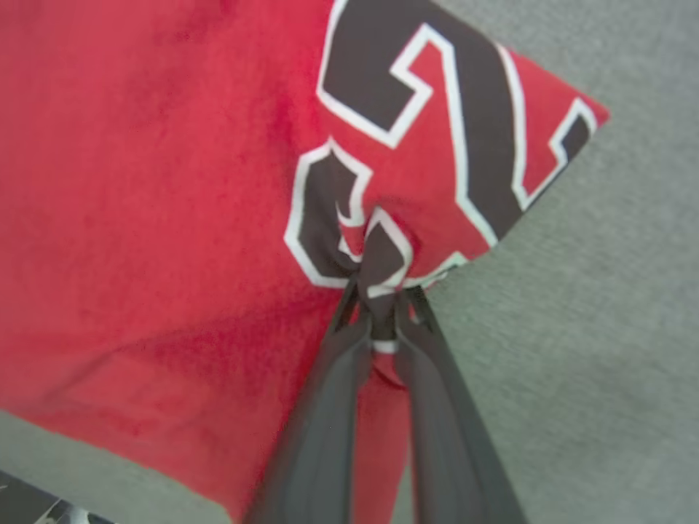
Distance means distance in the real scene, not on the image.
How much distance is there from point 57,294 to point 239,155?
7.4cm

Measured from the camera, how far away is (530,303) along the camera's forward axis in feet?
0.36

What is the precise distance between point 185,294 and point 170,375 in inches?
1.08

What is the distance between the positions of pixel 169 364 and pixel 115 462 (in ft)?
0.15

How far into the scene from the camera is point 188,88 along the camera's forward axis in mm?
104

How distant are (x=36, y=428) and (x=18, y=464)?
0.02 meters

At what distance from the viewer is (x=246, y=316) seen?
112 mm

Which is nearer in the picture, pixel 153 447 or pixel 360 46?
pixel 360 46

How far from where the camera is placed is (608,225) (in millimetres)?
108

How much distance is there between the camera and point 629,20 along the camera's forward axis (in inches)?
4.05

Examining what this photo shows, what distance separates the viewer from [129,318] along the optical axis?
4.56 inches

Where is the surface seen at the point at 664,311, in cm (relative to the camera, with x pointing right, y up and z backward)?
(10.8, -1.7, -11.2)

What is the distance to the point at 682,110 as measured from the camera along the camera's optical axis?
106 mm

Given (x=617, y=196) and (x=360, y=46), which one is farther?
(x=617, y=196)

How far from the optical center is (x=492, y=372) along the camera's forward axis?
0.376 feet

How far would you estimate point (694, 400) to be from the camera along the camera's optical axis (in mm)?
118

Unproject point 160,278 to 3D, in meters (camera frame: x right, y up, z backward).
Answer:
(-0.058, -0.005, -0.113)

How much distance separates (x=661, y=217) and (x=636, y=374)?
0.06 meters

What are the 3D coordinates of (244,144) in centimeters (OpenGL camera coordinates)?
(-3.1, 3.4, -10.6)

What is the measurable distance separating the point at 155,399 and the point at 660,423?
17.7 cm
